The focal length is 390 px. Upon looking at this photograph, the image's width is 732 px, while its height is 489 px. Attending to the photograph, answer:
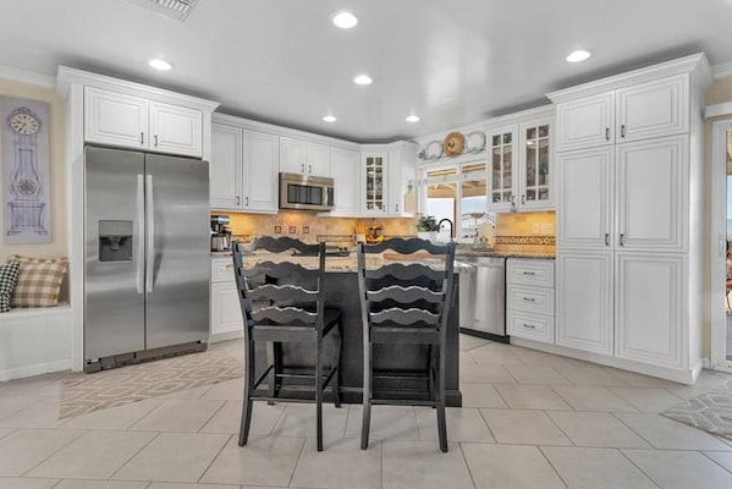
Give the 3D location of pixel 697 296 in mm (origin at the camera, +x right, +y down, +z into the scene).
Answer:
(2682, 422, 3260)

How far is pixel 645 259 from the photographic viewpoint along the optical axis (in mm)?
3245

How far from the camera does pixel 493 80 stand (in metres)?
3.65

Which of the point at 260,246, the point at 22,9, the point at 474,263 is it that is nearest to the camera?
the point at 260,246

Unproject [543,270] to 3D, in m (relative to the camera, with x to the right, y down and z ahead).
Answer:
(1.73, 0.26, 3.91)

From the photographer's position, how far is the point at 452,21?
2.65 meters

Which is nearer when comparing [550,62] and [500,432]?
[500,432]

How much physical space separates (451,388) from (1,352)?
3.40 metres

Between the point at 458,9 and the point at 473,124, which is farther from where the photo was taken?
the point at 473,124

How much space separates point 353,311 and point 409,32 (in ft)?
6.44

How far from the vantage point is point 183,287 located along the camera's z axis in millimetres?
3648

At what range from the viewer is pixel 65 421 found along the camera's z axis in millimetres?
2335

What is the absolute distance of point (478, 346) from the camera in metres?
4.13

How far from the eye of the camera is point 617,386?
3.01 metres

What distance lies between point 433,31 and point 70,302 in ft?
12.0

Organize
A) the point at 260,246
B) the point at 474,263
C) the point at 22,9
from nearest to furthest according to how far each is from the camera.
the point at 260,246, the point at 22,9, the point at 474,263

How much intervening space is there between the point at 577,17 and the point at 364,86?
180 cm

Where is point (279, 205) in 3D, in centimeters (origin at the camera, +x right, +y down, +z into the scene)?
(-109, -48, 491)

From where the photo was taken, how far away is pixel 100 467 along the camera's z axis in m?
1.87

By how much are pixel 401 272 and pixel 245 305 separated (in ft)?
2.81

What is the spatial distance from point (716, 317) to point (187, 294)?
4.66m

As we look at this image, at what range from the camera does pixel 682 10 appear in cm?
255

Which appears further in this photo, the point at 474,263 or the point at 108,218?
the point at 474,263
